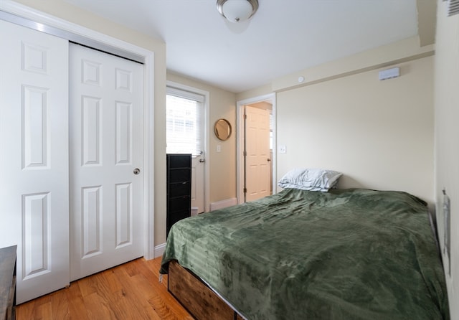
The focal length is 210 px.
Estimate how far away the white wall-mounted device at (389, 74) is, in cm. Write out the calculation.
Endpoints: (378, 76), (400, 71)
Actual size ≈ 25.0 cm
Apparent size = √((400 − 378)² + (76 − 71)²) = 23 px
Depth = focal length × actual size ÷ apparent size = 210 × 25.0 ÷ 23 = 228.3 cm
